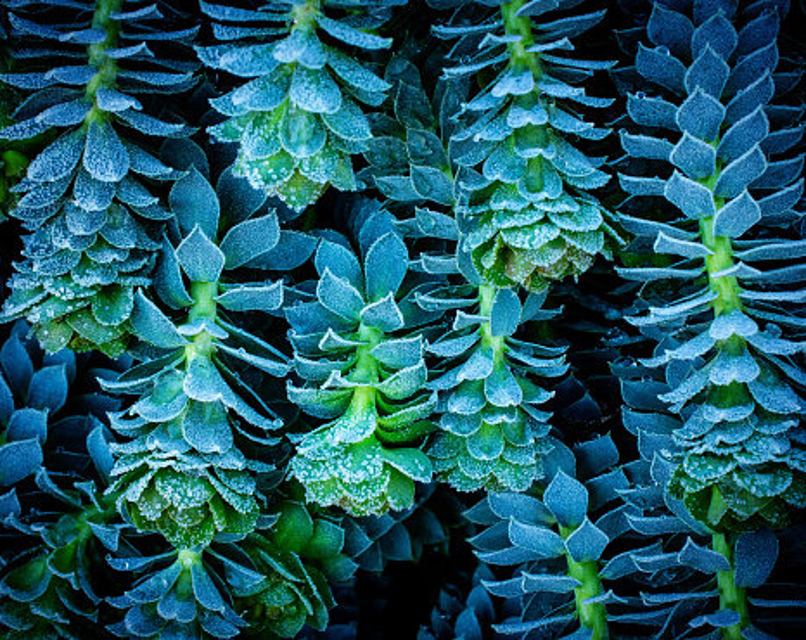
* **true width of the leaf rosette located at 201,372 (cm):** 5.6
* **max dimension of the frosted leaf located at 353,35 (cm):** 2.2
